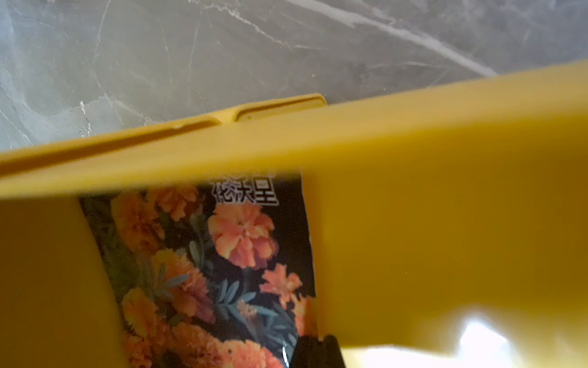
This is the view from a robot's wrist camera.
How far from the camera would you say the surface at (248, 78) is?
From the look of it, the surface at (248, 78) is 7.2 inches from the camera.

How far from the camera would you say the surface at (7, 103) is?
From the look of it, the surface at (7, 103) is 13.7 inches from the camera.

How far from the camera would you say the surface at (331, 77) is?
From the look of it, the surface at (331, 77) is 6.2 inches from the camera.

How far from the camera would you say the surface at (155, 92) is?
From the look of it, the surface at (155, 92) is 8.9 inches from the camera.

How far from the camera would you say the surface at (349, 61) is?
From the look of it, the surface at (349, 61) is 5.9 inches from the camera.

